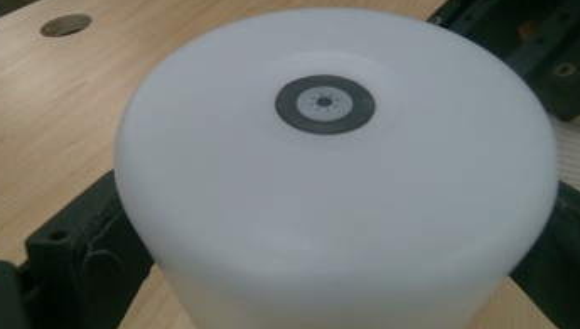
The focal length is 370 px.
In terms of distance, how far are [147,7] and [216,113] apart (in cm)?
38.1

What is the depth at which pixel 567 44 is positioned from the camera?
0.125 meters

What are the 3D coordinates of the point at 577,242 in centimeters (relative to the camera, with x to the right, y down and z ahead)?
(5.0, 1.3, 6.5)

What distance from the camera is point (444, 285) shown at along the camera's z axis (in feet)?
0.152

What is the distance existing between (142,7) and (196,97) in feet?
1.238

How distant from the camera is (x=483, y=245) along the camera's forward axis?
0.156 ft

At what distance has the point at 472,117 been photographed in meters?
0.063

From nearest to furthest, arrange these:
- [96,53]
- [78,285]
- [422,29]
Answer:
1. [78,285]
2. [422,29]
3. [96,53]

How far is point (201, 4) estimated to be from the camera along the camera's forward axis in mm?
383

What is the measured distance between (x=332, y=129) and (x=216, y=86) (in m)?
0.024

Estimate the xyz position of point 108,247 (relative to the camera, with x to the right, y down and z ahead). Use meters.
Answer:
(-0.033, 0.015, 0.067)

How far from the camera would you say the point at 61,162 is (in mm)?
229

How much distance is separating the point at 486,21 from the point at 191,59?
128 mm

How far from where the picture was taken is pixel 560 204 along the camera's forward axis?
6.9 centimetres

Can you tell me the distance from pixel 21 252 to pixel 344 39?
19.8 centimetres

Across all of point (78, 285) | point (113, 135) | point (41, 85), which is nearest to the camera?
point (78, 285)

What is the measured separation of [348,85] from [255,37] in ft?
0.084

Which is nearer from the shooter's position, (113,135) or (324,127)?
(324,127)

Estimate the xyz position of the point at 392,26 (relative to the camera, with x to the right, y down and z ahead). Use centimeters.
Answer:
(2.3, -3.1, 8.2)

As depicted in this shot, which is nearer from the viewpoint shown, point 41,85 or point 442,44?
point 442,44

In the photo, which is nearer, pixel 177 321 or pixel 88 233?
pixel 88 233

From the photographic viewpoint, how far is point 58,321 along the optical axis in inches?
2.49

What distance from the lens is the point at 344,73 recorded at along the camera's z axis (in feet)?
0.235
